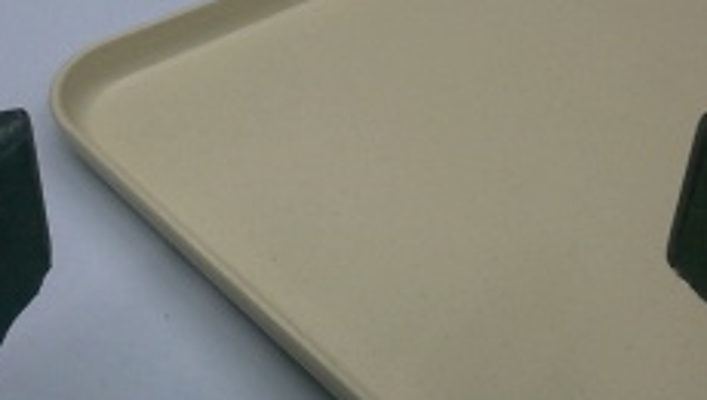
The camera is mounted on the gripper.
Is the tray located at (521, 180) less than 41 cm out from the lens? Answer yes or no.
yes
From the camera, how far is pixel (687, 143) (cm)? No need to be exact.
Maybe 23 cm.
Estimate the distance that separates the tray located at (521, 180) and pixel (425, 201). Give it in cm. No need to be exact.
approx 3 cm
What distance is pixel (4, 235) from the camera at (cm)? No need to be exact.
The depth is 8 cm.
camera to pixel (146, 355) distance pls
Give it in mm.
Around 158 mm.
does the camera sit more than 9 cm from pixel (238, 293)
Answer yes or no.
yes
